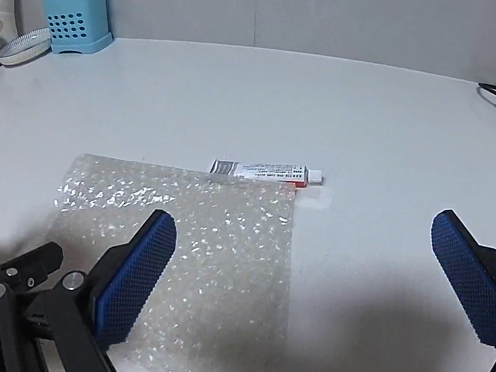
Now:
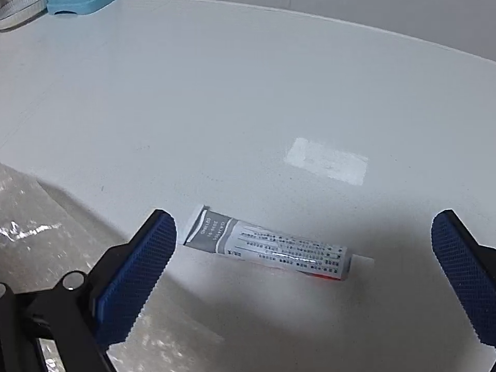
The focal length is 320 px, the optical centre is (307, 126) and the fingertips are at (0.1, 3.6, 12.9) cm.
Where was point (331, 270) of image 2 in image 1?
[297, 176]
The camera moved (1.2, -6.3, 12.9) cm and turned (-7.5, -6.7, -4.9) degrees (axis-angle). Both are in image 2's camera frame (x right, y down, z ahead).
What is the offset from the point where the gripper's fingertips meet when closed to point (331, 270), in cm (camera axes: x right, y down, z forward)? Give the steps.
Match in image 1: (297, 176)
Lens distortion: too large to triangulate
Depth ≈ 15.2 cm
Right of the camera ≈ 1.3 cm
Down from the camera ≈ 7.4 cm
From the fingertips = (right, down, depth) - fingertips = (1.3, 7.4, 15.2) - (0.1, 3.6, 12.9) = (1.2, 3.8, 2.3) cm
Would the fingertips close on that exact spot? no
